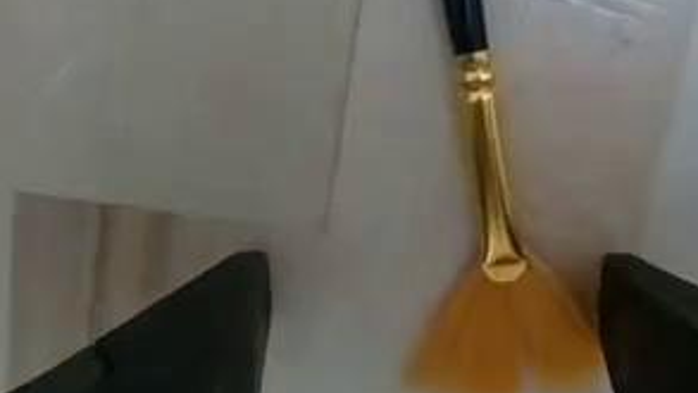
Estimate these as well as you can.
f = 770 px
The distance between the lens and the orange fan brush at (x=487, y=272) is 9.9 cm.
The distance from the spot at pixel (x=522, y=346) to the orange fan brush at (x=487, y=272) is 1.2 cm.
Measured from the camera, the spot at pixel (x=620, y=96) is 9.2 cm away.
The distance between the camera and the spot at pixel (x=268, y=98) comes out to 9.2 cm.
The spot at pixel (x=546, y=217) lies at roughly 9.7 cm from the camera.
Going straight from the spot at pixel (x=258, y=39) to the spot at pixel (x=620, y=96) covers 4.4 cm.
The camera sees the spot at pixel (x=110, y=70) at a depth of 9.1 cm.
